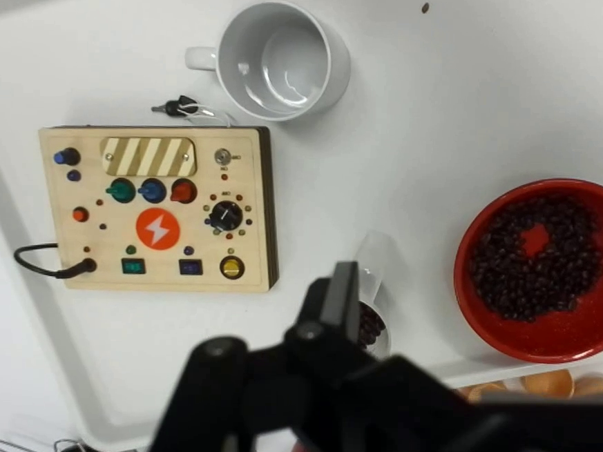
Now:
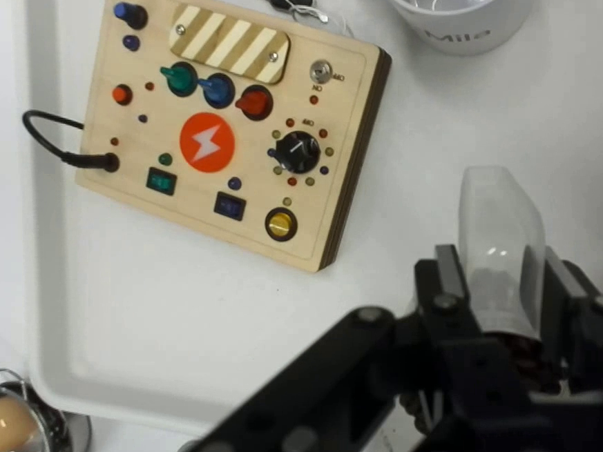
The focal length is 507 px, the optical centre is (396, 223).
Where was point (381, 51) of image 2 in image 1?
[259, 129]
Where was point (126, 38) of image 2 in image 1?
[69, 174]
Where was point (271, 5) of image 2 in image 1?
[168, 115]
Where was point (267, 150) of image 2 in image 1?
[204, 220]
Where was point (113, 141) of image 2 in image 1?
[85, 249]
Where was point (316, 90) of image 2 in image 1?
[224, 170]
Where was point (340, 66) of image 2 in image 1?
[235, 149]
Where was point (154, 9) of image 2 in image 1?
[83, 147]
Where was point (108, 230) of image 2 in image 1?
[102, 313]
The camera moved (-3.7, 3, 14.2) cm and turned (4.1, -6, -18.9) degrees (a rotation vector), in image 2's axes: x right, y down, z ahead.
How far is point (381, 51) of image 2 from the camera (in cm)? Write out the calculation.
Match in image 1: (259, 129)
Lens distortion: small
Without the rotation = (259, 129) rotated by (-4.1, 6, 18.9) degrees = (346, 138)
Disparity in y = 138 - 51 = 87 px
Pixels from centre = 138 - 223 = -85 px
Depth = (focal length * move down - pixels from centre * move ahead) / disparity = (507 * 3 - (-85) * 14.2) / 87 = (1521 - (-1207)) / 87 = 2728 / 87 = 31.4 cm
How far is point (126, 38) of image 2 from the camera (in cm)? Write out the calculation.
Match in image 1: (69, 174)
Lens distortion: small
Without the rotation = (69, 174) rotated by (-4.1, 6, 18.9) degrees = (167, 124)
Disparity in y = 124 - 38 = 86 px
Pixels from centre = 124 - 223 = -99 px
Depth = (focal length * move down - pixels from centre * move ahead) / disparity = (507 * 3 - (-99) * 14.2) / 86 = (1521 - (-1405.8)) / 86 = 2926.8 / 86 = 34.0 cm
